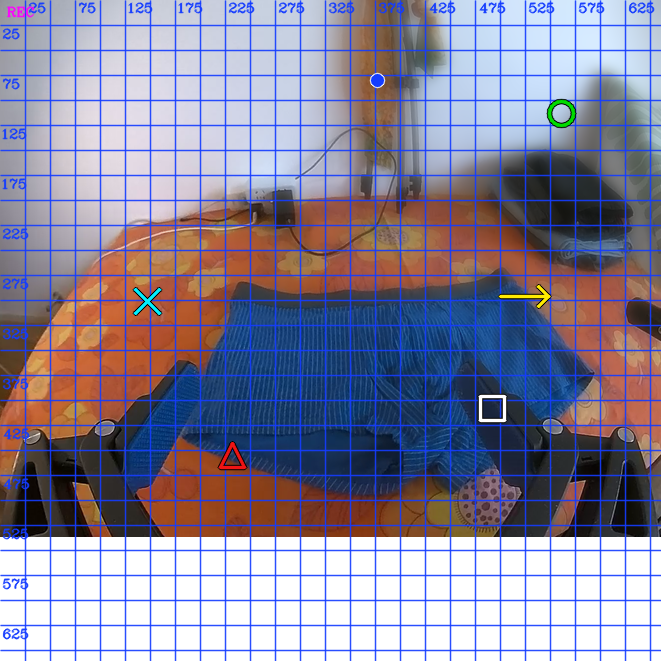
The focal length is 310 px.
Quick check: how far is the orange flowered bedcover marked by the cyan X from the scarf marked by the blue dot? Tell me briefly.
About 0.526m apart.

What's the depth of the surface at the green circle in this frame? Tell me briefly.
0.509m, roughly.

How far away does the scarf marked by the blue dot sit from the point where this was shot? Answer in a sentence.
I'd say 0.466m.

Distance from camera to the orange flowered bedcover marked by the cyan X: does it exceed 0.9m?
No

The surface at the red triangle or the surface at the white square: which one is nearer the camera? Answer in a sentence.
The surface at the white square is the nearer one.

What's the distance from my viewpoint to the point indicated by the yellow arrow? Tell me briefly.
0.353m, roughly.

